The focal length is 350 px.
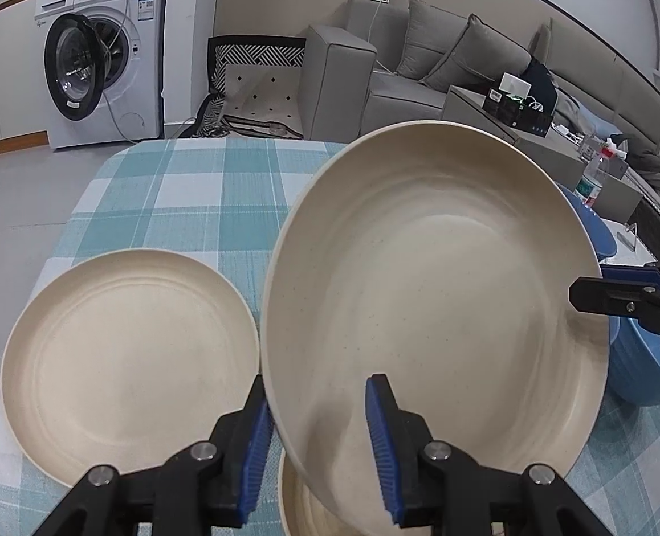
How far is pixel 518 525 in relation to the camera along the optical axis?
55 millimetres

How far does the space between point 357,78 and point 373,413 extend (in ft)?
4.258

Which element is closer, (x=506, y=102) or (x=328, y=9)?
(x=506, y=102)

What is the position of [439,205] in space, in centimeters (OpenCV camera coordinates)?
(5.5, -3.2, 16.9)

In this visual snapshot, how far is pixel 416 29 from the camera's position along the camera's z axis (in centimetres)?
142.4

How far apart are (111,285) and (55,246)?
11.4cm

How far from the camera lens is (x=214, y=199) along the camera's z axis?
377 mm

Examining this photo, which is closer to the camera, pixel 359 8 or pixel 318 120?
pixel 318 120

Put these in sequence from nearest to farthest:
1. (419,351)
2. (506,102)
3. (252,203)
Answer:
(419,351) → (252,203) → (506,102)

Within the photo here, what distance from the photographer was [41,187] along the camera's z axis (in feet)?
3.483

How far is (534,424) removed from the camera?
15.0cm

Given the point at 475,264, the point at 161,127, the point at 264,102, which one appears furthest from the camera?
the point at 264,102

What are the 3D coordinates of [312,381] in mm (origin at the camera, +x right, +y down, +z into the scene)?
(-7, 43, 127)

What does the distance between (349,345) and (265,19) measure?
201.0 centimetres

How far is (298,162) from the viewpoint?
0.473 m

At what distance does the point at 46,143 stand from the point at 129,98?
63.0cm

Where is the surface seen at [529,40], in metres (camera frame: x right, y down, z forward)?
(1.315, -1.536, 1.666)

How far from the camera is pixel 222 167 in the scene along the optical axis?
0.431 m

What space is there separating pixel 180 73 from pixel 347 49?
0.722m

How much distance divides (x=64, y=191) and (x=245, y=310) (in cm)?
133.0

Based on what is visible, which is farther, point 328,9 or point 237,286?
point 328,9

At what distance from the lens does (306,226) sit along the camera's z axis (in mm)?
128

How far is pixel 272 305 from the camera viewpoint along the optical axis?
0.113 metres
